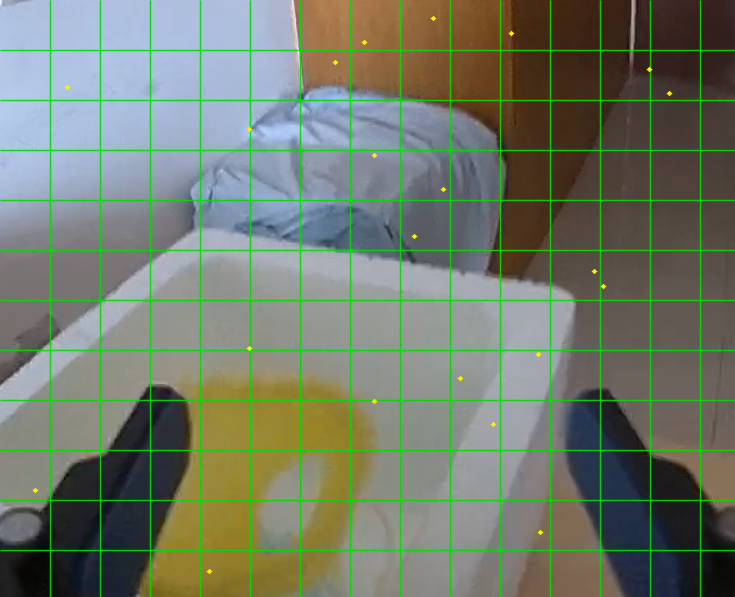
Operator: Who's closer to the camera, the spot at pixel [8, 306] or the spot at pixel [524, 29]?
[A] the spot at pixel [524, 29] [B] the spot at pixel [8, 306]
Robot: B
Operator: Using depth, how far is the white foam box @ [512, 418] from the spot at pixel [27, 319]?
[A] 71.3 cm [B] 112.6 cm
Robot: B
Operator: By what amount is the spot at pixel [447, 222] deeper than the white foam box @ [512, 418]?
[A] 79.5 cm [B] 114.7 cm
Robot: B
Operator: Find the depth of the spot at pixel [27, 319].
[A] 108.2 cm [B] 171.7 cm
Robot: A
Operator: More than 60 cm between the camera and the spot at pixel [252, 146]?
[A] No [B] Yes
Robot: B
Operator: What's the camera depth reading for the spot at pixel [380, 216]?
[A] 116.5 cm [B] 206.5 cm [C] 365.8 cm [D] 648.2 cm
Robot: A
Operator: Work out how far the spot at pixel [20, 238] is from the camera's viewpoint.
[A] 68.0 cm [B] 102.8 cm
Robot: B
